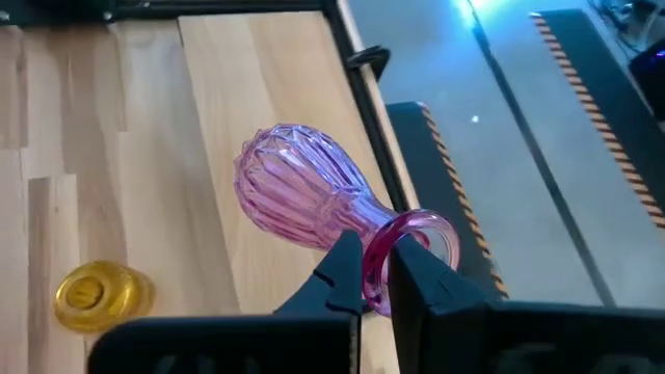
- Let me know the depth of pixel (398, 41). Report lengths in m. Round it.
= 1.8
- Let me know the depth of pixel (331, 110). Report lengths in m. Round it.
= 0.4
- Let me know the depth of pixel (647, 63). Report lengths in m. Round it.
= 2.1
